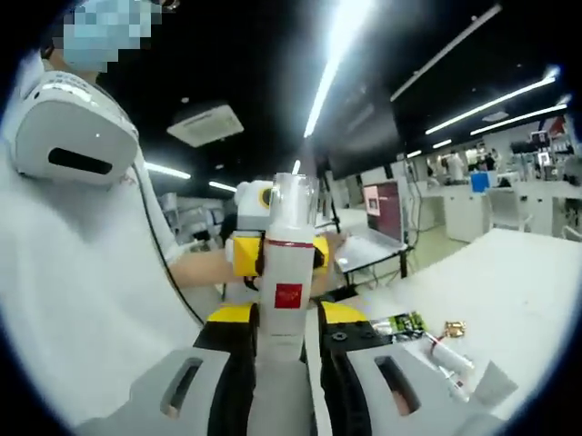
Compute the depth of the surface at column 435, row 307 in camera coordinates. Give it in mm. Estimated at 391 mm.
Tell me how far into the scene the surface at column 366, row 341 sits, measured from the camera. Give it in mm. Looks like 64 mm.
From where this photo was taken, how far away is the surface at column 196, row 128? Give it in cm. Around 242.4 cm.
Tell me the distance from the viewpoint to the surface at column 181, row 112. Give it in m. Approximately 2.076 m.
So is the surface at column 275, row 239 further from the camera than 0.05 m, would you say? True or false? true
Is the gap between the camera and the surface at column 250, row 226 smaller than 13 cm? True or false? false
